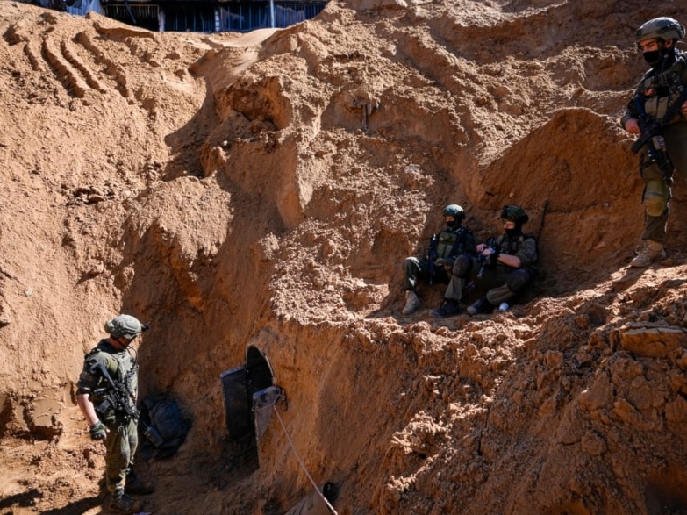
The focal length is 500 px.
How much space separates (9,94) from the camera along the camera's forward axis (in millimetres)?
8622

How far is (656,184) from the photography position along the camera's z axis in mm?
4026

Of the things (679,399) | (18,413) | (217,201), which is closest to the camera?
(679,399)

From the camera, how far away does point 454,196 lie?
6642mm

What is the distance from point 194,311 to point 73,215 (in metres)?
2.28

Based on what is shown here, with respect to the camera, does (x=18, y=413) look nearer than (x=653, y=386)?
No

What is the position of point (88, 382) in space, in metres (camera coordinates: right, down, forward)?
(-2.71, 1.34, 5.57)

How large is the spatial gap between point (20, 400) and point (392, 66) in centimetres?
721

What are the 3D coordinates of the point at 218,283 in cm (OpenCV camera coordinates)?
(-180, 38, 742)

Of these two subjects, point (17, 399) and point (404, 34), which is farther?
point (404, 34)

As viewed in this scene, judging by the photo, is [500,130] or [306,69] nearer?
[500,130]

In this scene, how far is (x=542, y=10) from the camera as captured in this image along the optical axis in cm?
847

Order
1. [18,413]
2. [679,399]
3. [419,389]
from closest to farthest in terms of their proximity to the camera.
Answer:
1. [679,399]
2. [419,389]
3. [18,413]

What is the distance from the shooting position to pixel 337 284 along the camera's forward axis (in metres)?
6.19

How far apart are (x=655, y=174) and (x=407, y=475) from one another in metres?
3.15

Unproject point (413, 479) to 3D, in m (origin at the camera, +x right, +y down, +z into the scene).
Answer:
(0.50, 1.58, 3.55)

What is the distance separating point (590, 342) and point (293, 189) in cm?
499

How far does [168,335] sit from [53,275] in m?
1.74

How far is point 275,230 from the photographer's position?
7.34 meters

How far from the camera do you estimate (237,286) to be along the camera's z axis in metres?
7.25

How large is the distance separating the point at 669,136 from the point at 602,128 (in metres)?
1.70

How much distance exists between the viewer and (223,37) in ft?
36.0

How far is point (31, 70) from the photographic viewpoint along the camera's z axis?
29.7 feet
